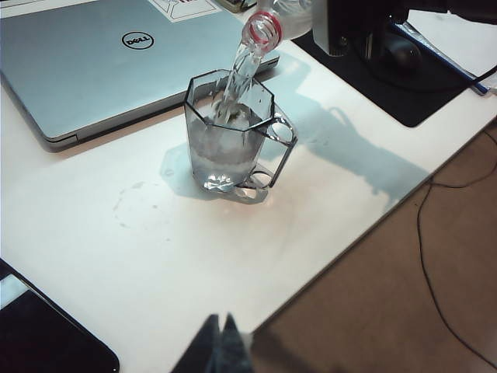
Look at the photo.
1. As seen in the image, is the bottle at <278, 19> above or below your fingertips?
above
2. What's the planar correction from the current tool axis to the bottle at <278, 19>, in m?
right 0.026 m, up 0.058 m
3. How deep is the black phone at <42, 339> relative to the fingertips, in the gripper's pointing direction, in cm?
10.5 cm
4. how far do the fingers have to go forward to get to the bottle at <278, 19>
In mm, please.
271 mm
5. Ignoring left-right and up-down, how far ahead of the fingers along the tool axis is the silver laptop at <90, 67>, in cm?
37.0 cm
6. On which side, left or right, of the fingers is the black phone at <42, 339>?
left
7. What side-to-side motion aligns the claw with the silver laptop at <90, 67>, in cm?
left 19.0 cm
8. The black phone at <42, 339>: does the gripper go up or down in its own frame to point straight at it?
down
